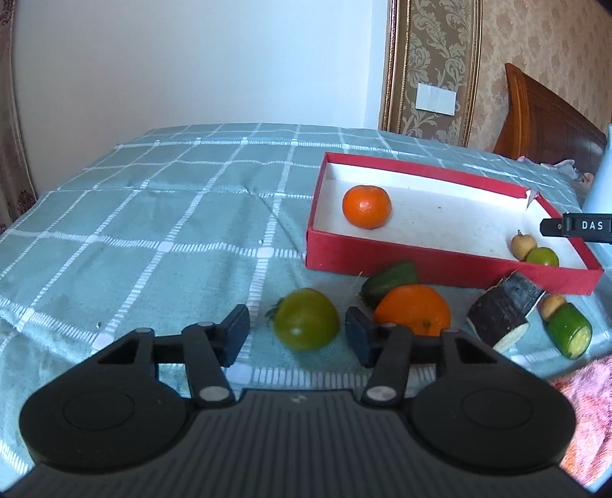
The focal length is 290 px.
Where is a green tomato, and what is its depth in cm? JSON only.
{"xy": [307, 319], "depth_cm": 13.7}
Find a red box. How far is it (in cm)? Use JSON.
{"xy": [421, 264], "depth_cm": 18.7}
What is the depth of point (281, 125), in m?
0.60
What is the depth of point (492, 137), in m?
0.96
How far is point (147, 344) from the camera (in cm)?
8.0
